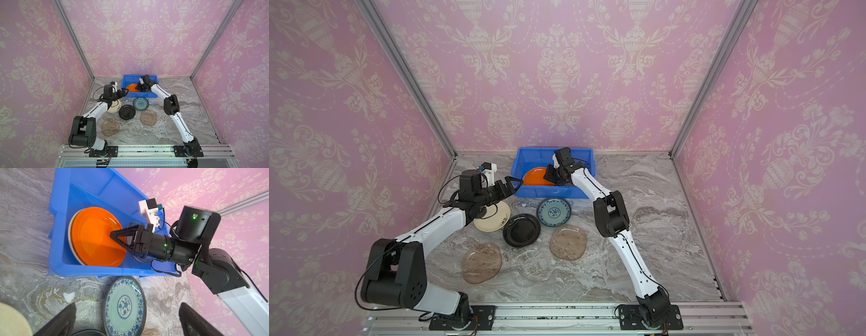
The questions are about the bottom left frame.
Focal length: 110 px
What is the distance between the camera and the cream plate at (x=69, y=231)?
Answer:
Roughly 0.203 metres from the viewpoint.
Where along the depth axis is the teal-patterned plate at (x=124, y=309), counting from the camera?
Answer:
0.288 metres.
Order the blue plastic bin at (x=92, y=179) and the spot at (x=132, y=196) by distance to the camera: which is closest?
Answer:
the blue plastic bin at (x=92, y=179)
Between the spot at (x=21, y=301) and the spot at (x=74, y=191), which is at greater depth?
Answer:
It's the spot at (x=74, y=191).
how far away is the cream plate at (x=69, y=231) from the orange plate at (x=94, y=237)
Answer:
Just about 0.060 metres.
I need the actual distance from the teal-patterned plate at (x=124, y=309) to the blue plastic bin at (x=92, y=179), not the on-screen one.
Answer:
About 0.327 metres.
Looking at this photo, what's the depth of the orange plate at (x=94, y=237)?
Answer:
Roughly 0.254 metres.
Is the camera more than 0.17 metres away from the spot at (x=146, y=281)? Reply YES or NO.
Answer:
YES
